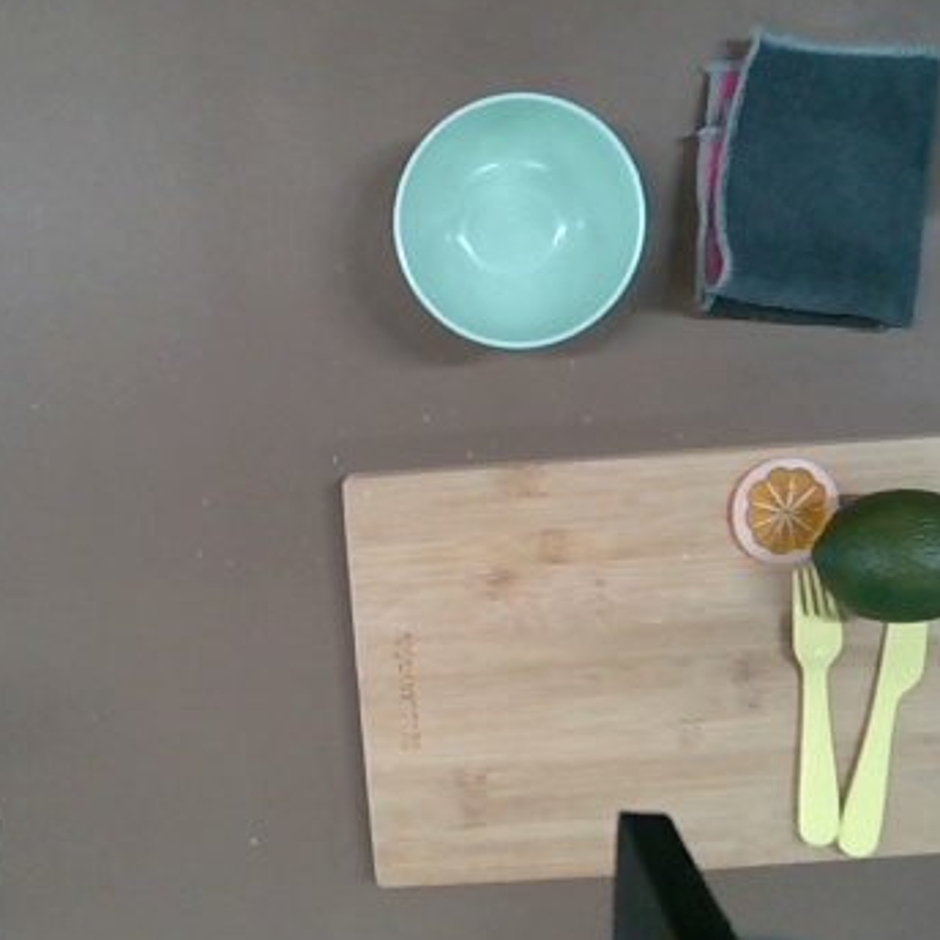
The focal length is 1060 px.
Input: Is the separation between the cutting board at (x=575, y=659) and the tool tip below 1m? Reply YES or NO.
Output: YES
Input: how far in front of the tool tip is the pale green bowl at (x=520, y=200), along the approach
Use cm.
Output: 39.6cm
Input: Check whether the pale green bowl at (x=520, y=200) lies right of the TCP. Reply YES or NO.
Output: YES
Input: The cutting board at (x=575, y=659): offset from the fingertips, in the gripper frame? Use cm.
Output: right: 11.9cm, down: 10.1cm and forward: 40.5cm
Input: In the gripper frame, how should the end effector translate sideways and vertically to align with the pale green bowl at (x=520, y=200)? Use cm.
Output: right: 8.4cm and up: 14.4cm
